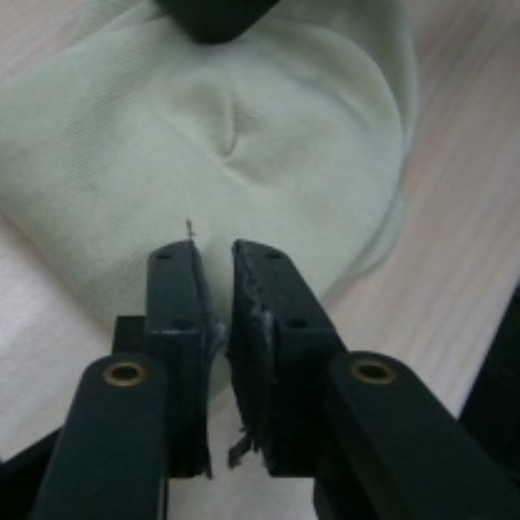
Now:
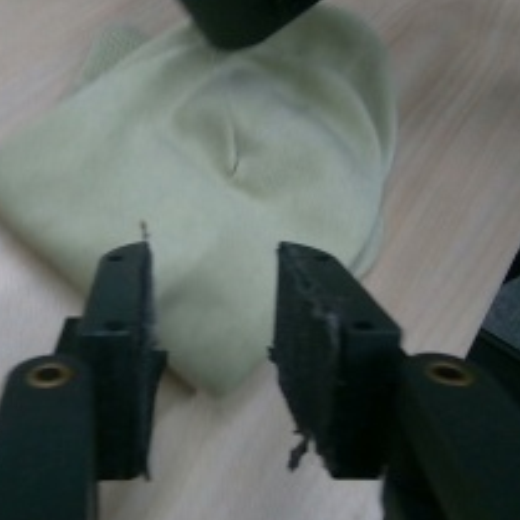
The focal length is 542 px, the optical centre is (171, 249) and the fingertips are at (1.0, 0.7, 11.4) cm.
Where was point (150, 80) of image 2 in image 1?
[144, 44]
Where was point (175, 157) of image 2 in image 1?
[166, 134]
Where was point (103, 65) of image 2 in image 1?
[92, 25]
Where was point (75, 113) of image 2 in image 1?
[62, 75]
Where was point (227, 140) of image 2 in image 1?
[224, 116]
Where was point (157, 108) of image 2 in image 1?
[150, 76]
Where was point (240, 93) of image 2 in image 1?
[240, 63]
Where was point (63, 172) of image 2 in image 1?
[44, 147]
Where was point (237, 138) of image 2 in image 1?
[236, 113]
